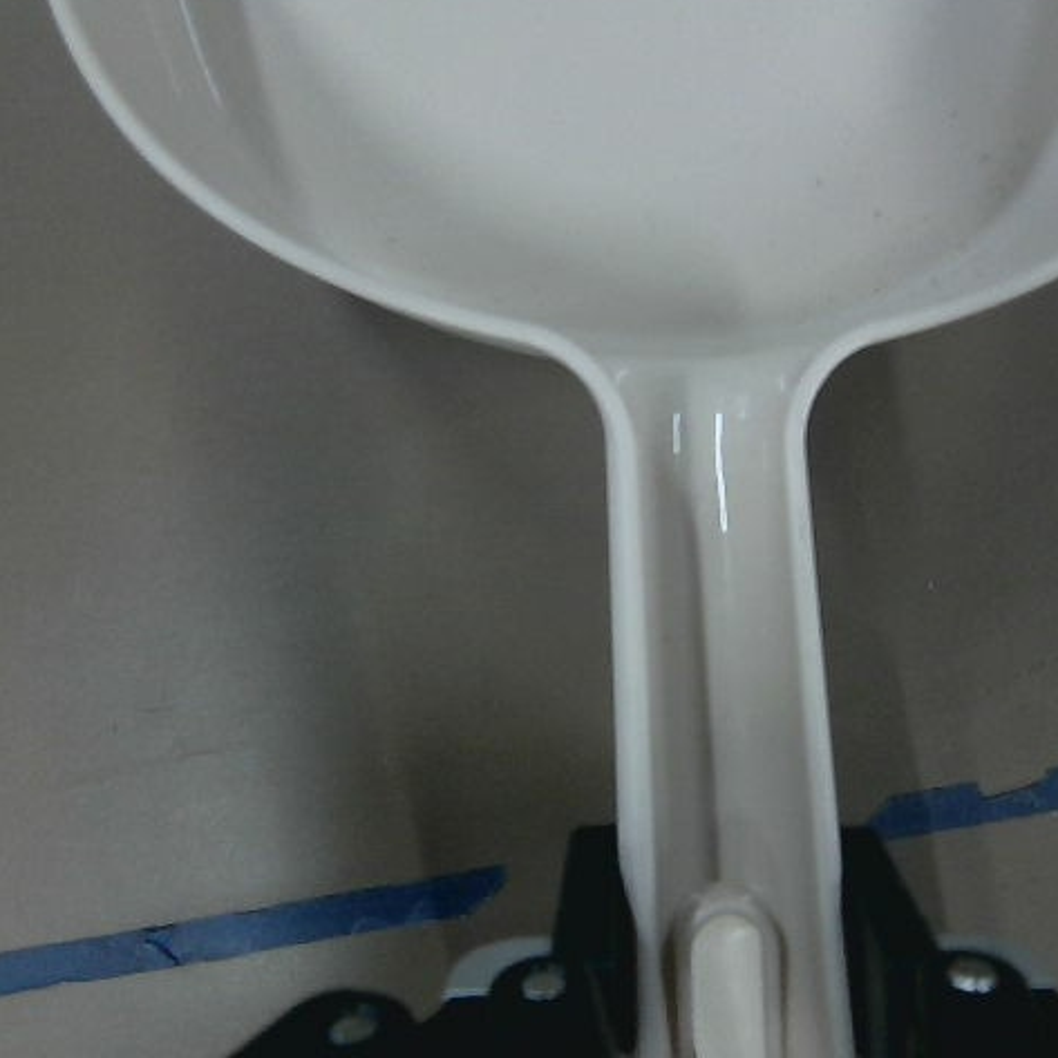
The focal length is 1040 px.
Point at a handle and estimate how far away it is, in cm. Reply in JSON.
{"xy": [723, 739], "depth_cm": 16.4}
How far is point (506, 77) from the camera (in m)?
0.23
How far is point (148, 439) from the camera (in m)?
0.23
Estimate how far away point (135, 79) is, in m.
0.18
